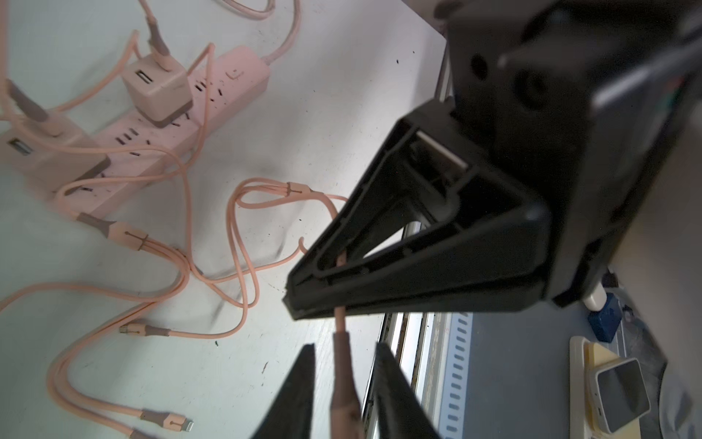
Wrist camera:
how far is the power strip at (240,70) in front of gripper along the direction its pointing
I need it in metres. 0.250
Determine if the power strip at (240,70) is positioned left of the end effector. Yes
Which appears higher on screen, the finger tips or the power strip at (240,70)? The power strip at (240,70)
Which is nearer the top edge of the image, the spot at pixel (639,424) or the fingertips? The fingertips
